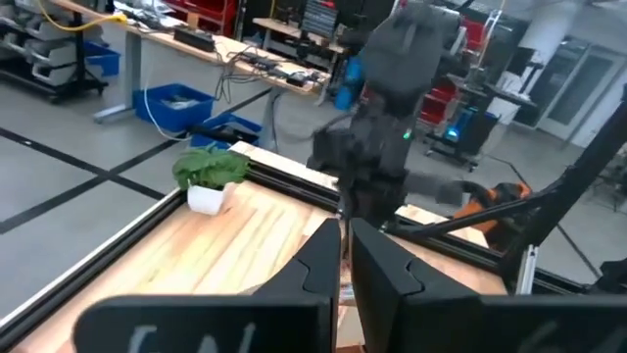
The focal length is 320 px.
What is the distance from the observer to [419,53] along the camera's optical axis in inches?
10.03

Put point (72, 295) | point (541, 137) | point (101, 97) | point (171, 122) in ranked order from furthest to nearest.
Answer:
1. point (541, 137)
2. point (101, 97)
3. point (171, 122)
4. point (72, 295)

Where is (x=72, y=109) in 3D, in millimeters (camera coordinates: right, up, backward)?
(-1878, 541, -2424)

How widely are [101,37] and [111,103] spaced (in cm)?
84.0

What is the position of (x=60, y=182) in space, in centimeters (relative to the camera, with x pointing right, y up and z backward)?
(-141.4, -1.9, -173.4)

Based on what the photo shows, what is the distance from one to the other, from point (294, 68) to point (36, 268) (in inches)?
69.12

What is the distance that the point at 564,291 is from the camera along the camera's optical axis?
74.1 cm

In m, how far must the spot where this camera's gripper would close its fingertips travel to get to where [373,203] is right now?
0.228

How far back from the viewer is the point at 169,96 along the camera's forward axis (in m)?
2.777

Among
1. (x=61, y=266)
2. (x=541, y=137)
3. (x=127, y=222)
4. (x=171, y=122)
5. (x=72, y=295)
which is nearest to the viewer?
(x=72, y=295)

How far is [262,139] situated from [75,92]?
1610mm

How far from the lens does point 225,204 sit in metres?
0.678

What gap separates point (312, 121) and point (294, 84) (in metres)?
1.827

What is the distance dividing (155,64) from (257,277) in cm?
359.5

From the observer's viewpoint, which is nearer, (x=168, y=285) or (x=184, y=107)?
(x=168, y=285)

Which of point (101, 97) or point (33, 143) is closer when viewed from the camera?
point (33, 143)

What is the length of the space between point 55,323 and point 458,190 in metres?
0.490

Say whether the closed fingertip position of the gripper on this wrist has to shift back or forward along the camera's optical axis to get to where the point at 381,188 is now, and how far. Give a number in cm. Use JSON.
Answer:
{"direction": "forward", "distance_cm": 21.1}

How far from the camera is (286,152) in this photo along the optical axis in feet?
9.399

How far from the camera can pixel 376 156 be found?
0.315m

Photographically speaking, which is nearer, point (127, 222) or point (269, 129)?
point (127, 222)

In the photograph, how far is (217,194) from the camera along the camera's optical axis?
0.603 metres

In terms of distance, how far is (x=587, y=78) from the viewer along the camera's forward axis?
4.139m

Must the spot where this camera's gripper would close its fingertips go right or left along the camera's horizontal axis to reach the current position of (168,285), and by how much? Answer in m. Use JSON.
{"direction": "left", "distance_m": 0.232}

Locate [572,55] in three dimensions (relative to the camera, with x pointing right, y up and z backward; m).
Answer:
(3.358, 1.621, -4.105)

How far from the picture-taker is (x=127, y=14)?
2067 millimetres

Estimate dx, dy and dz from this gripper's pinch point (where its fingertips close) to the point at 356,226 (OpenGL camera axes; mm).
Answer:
(2, 5, 11)
